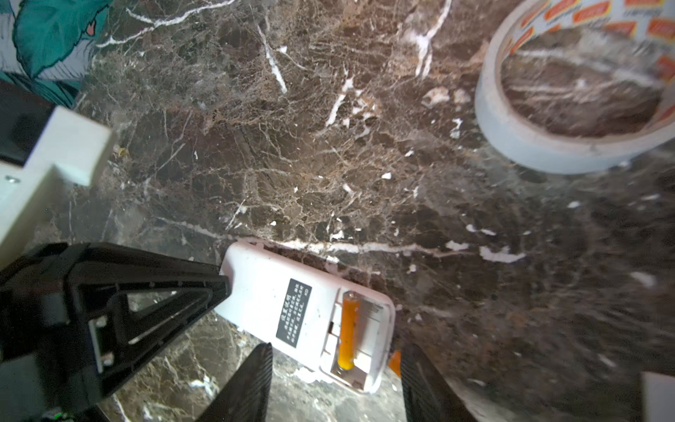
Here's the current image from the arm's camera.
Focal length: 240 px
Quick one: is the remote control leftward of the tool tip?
Yes
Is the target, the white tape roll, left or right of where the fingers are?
right
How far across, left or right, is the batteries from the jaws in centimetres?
1.0 to the right
